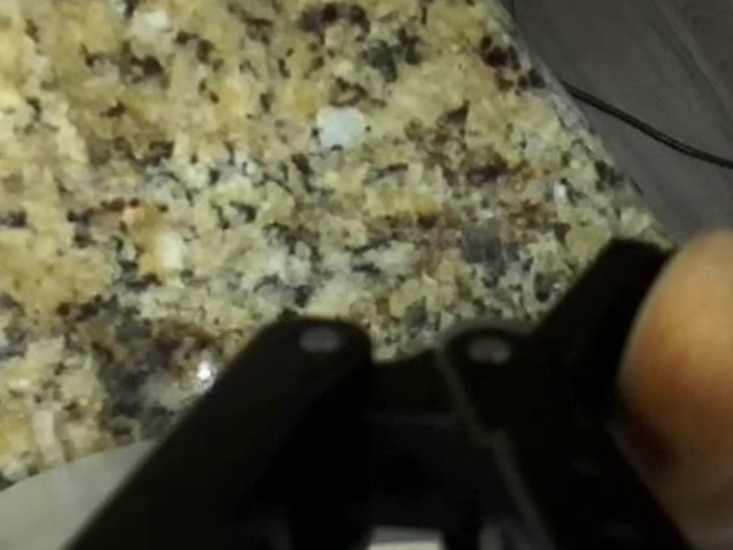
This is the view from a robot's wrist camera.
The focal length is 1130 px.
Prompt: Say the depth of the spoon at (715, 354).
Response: 0.120 metres

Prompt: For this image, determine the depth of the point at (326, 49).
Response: 0.274 metres

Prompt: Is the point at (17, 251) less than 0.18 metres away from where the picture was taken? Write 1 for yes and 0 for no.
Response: 0

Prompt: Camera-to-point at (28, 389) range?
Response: 0.265 metres

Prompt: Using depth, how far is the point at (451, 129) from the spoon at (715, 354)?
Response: 0.176 metres

